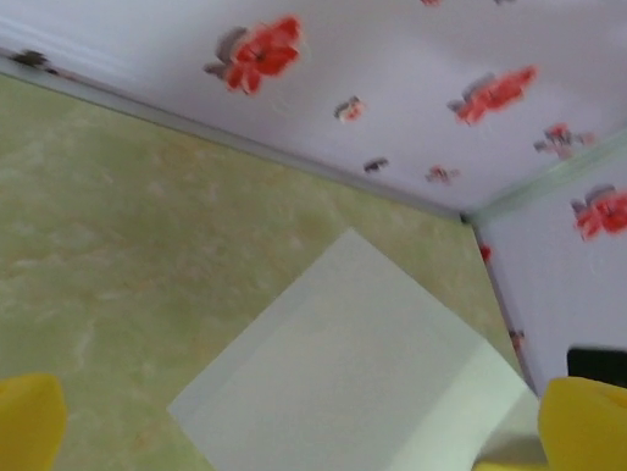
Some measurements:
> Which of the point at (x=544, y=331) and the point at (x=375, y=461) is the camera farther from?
point at (x=544, y=331)
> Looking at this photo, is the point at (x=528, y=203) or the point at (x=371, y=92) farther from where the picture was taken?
point at (x=528, y=203)
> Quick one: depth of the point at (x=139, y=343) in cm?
41.3
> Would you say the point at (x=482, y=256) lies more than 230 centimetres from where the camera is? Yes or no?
no
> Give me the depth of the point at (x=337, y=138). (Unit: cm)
68.1
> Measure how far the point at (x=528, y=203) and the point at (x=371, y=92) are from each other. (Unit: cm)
46.2
